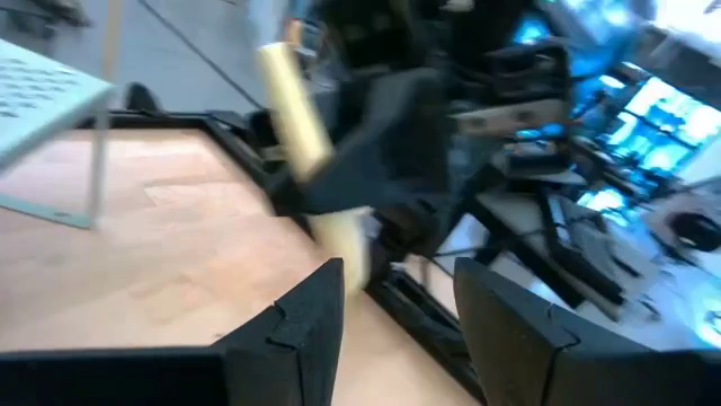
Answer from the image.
Determine whether the gripper is lined up with the pale cream stick at (304, 137) to a tolerance of 2 cm.
A. Yes B. No

B

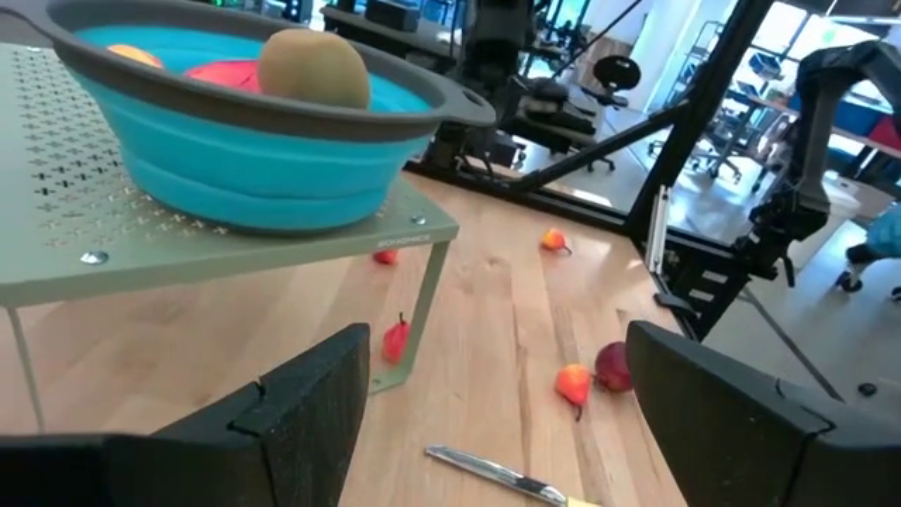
Determine whether the gripper is lined up with the tan-green oval fruit to a tolerance of 4 cm.
A. Yes B. No

B

